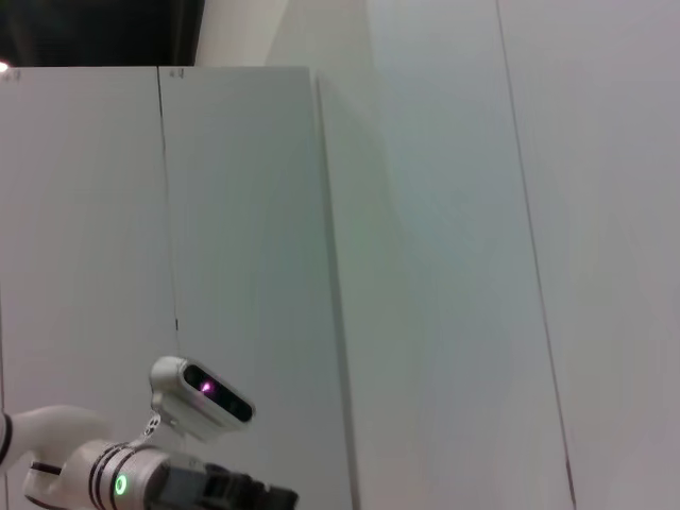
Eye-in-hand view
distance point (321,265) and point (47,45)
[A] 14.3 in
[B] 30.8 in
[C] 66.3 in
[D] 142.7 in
D
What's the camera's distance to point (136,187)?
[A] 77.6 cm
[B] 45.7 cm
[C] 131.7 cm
C
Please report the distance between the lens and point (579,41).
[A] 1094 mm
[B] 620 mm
B
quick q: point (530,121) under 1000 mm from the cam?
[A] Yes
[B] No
A
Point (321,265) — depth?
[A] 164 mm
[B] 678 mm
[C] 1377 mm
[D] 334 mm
C
